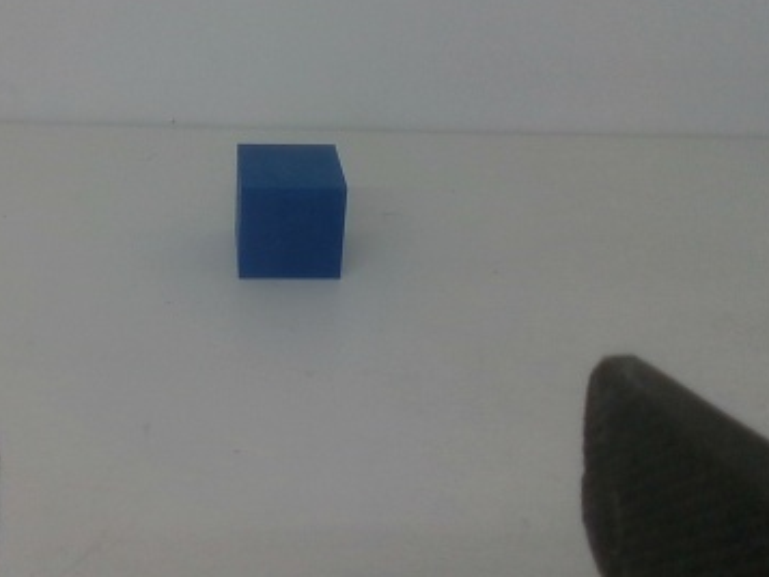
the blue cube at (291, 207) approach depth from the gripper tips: 33.5cm.
